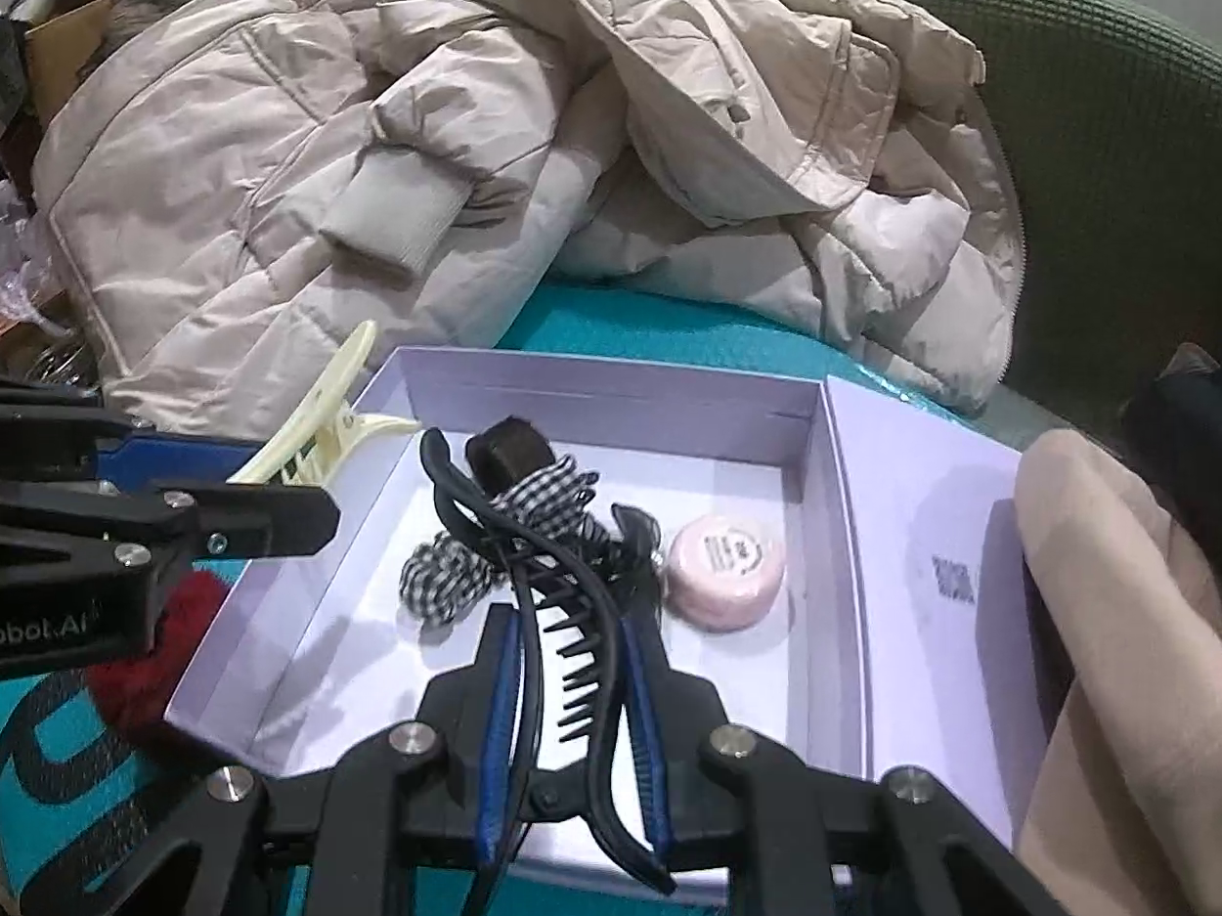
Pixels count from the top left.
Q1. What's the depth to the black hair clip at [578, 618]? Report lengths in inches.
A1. 4.8

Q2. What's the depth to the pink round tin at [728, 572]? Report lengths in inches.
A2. 9.3

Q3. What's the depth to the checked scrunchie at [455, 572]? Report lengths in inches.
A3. 9.3

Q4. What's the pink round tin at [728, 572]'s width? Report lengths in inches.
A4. 2.0

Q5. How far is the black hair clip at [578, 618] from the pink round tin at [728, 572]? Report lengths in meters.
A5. 0.131

